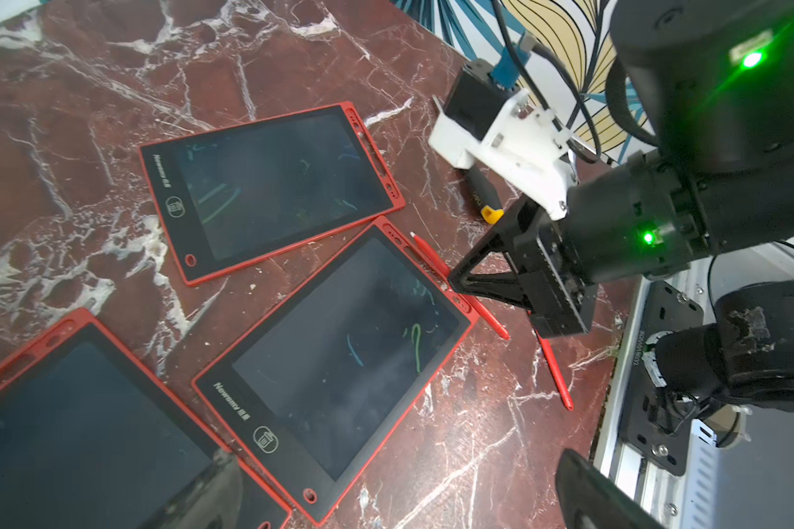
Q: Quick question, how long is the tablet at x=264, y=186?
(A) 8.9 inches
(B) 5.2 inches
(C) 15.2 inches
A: A
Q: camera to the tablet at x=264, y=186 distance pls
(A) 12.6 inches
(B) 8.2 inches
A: A
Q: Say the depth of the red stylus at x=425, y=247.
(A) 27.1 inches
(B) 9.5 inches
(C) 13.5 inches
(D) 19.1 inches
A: C
